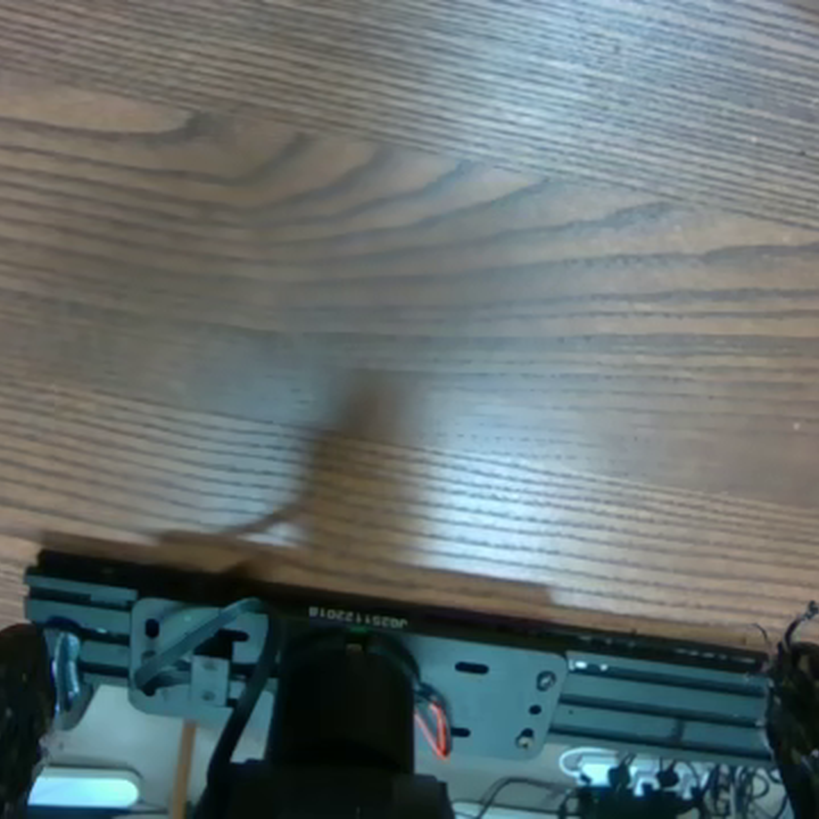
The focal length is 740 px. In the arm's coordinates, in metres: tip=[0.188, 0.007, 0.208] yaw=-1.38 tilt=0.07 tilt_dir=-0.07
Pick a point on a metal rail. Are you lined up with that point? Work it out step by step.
Metal rail: at (647, 669)
Where the gripper would land: (412, 287)
Offset right in the image ≈ 0.114 m
Offset up in the image ≈ -0.184 m
Image right, in the arm's axes = (cos(yaw), sin(yaw)) = (cos(-1.38), sin(-1.38)) = (0.190, -0.982)
Image up, in the arm's axes = (-sin(yaw), cos(yaw)) = (0.982, 0.190)
Move = offset right × image right + offset up × image up = 0.114 × (0.190, -0.982) + (-0.184) × (0.982, 0.190) = (-0.159, -0.147) m
Target = tip + move = (0.188, 0.007) + (-0.159, -0.147) = (0.029, -0.140) m
Length of the move = √((-0.159)² + (-0.147)²) = 0.217 m
Lined up (within 0.02 m)? 0.217 ≥ 0.02, so no
